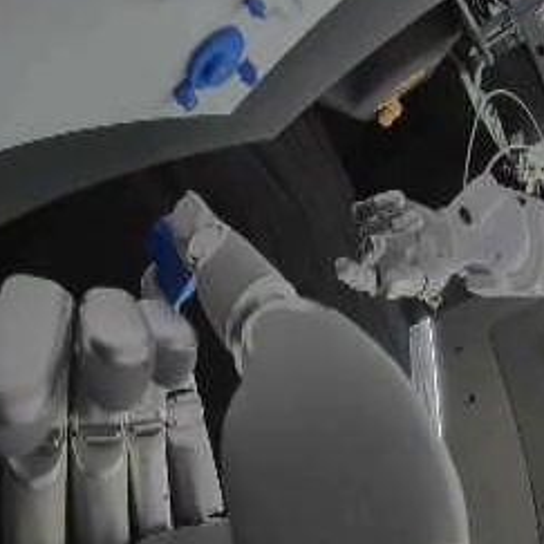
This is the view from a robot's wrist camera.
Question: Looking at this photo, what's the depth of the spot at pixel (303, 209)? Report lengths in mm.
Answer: 1539 millimetres

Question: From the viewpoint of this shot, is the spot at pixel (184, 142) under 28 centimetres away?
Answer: no

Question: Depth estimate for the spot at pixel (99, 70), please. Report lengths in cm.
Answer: 17.1 centimetres

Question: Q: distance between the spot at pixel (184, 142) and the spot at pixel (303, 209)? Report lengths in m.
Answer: 1.168 metres

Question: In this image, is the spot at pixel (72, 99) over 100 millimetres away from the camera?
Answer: yes

